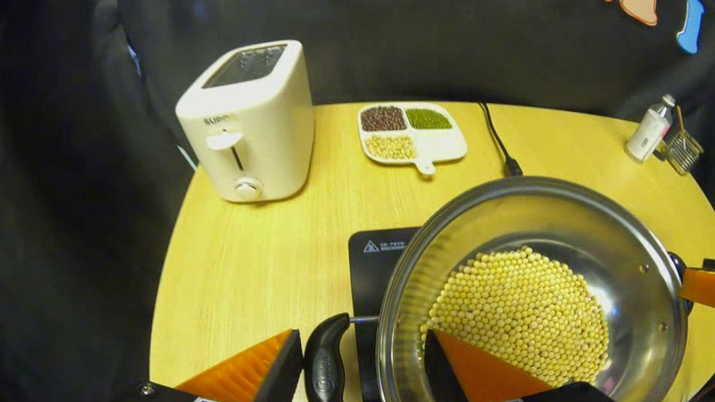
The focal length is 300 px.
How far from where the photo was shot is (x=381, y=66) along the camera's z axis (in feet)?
1.463

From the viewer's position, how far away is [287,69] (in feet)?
0.926

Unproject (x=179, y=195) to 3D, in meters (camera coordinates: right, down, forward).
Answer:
(-0.360, -0.018, 0.516)

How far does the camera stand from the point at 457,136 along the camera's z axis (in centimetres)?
42.8

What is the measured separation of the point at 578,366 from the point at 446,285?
149 millimetres

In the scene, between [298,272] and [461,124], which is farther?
[461,124]

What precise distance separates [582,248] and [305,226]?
11.65 inches

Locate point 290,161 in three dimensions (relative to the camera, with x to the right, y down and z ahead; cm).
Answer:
(-7.6, -5.2, 32.3)

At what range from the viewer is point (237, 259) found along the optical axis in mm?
311

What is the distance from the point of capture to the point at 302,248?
1.049 ft

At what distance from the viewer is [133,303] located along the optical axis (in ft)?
1.267

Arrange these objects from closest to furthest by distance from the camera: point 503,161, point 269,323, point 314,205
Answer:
1. point 269,323
2. point 314,205
3. point 503,161

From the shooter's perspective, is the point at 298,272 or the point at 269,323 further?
the point at 298,272

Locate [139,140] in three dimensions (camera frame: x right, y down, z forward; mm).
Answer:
(-378, -124, 395)

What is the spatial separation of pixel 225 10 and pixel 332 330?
486 mm

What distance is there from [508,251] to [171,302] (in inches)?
14.13

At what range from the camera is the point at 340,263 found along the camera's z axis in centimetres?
30.6

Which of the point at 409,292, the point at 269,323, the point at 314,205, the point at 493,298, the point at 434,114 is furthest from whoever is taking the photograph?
the point at 434,114

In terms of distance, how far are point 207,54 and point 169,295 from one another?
417 mm

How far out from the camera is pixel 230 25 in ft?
1.142

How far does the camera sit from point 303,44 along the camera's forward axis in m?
0.397

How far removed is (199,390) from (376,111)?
0.476 meters

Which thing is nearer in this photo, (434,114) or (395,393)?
(395,393)
